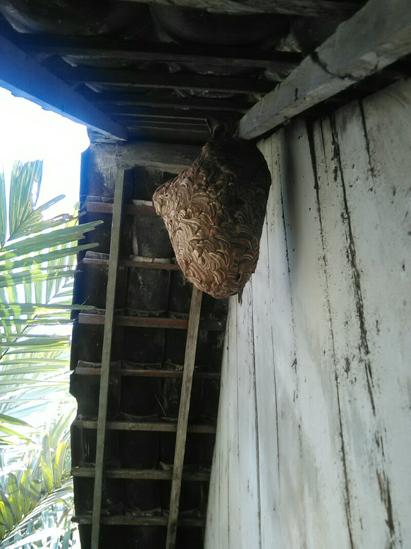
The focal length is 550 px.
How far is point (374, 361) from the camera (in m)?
1.200
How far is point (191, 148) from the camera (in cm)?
206.8
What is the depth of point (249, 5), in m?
1.154
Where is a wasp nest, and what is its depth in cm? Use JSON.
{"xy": [217, 214], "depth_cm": 152.7}
